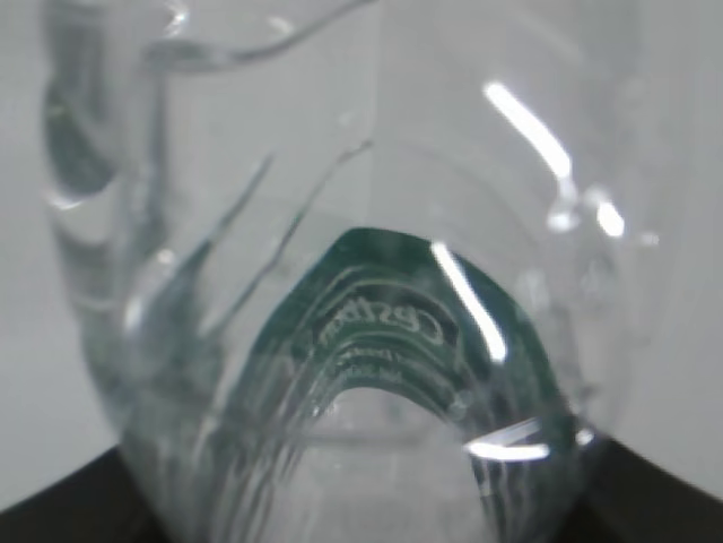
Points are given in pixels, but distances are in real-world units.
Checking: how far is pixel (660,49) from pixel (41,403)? The distance is about 42.9 cm.
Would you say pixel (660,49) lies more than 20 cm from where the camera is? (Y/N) Y
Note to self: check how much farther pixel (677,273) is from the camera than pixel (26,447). Depth difference is 9.0 cm.
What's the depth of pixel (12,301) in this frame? That's 24.0 cm.
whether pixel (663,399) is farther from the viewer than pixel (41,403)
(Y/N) Y
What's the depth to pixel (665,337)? About 36.0 cm.
